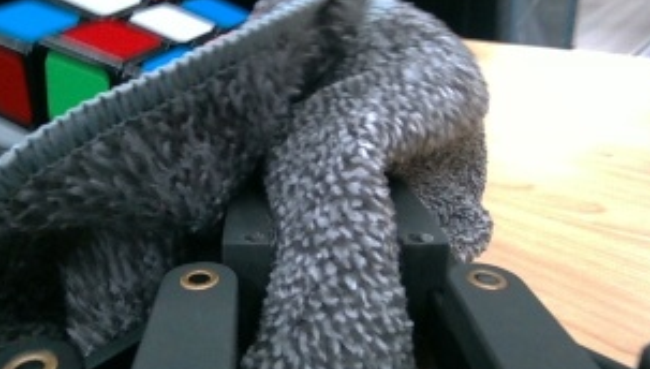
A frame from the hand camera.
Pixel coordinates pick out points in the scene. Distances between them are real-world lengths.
The spot at column 74, row 310 is how far from the spot at column 48, row 144?
3.6 centimetres
Which object lies further away from the lens, the spot at column 359, row 20 or the spot at column 522, row 151?
the spot at column 522, row 151
Estimate the real-world distance between the spot at column 629, row 112 and the spot at column 359, row 20.
37.6 centimetres
Tell me the distance between the camera and the spot at column 629, row 112.
38.7 centimetres
How far off is the spot at column 582, row 207 from whoever took this picture?
30.1 centimetres
What's the depth of the spot at column 74, row 310 in this frame?
8.2 centimetres
Work out how far the spot at column 48, row 144 is from the camera's viewpoint.
6.3 centimetres
